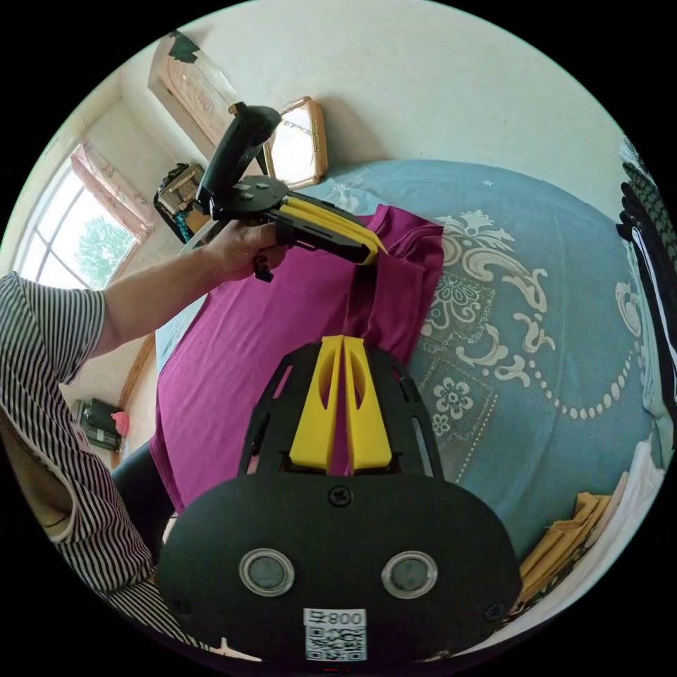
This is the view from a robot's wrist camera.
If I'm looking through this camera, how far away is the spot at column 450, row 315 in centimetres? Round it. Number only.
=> 20
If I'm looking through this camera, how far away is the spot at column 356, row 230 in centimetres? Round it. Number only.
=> 18
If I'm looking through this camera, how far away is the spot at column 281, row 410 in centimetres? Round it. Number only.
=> 7
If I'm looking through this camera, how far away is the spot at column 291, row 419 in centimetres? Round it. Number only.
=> 7
